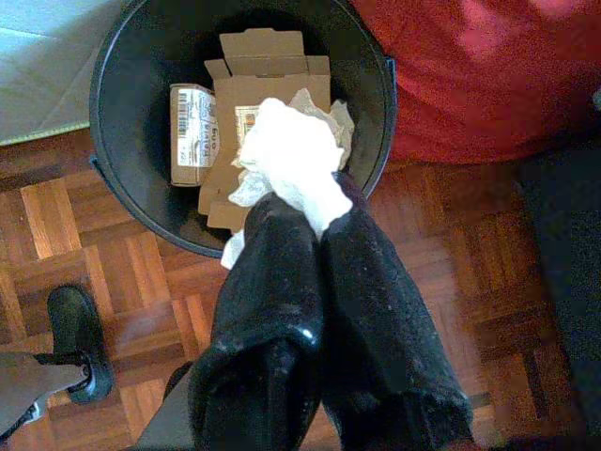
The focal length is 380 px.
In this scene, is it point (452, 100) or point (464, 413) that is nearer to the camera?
point (464, 413)

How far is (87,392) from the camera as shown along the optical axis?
62.2 cm

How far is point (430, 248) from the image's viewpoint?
69.8cm

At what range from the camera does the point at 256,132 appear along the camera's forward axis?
0.091 metres

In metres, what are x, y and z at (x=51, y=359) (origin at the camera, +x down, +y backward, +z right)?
(0.207, -0.565, -0.370)

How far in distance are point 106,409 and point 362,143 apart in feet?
2.059

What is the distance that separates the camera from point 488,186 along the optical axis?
69.5cm

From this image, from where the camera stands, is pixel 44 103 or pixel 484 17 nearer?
pixel 484 17

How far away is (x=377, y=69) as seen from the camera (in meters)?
0.397

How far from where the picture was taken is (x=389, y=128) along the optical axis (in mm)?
403

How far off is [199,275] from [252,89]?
13.25 inches

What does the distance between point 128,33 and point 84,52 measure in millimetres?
109

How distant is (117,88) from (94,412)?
569mm

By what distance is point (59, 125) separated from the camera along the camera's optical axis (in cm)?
63.9

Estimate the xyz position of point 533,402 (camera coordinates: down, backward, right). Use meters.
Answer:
(0.341, -0.706, 0.439)

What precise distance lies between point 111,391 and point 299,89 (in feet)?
1.962

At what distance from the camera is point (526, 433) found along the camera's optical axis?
0.703 meters

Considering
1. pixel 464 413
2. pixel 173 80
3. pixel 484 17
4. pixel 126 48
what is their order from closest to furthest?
pixel 464 413
pixel 484 17
pixel 126 48
pixel 173 80

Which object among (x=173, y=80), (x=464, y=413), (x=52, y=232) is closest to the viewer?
(x=464, y=413)

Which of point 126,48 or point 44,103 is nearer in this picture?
point 126,48

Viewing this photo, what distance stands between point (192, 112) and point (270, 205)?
18.92 inches

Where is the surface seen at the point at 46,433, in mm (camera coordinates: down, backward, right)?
(370, -660, -439)

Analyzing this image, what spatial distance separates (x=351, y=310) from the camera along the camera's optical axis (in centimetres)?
5.8
